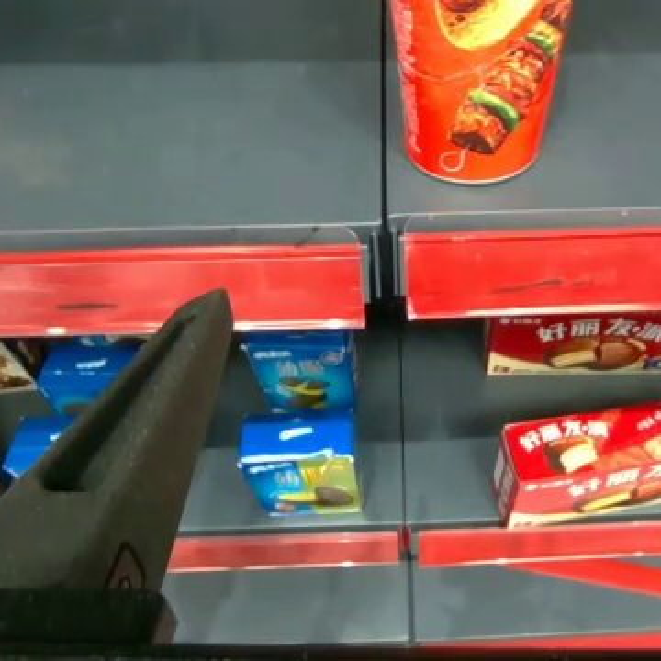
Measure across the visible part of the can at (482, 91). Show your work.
Physical size ≈ 6.7 cm
Endpoints: (403, 91), (551, 91)
Apparent size = 551 - 403 = 148 px
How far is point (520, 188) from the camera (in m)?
0.293
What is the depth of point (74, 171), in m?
0.296
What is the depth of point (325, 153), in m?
0.305
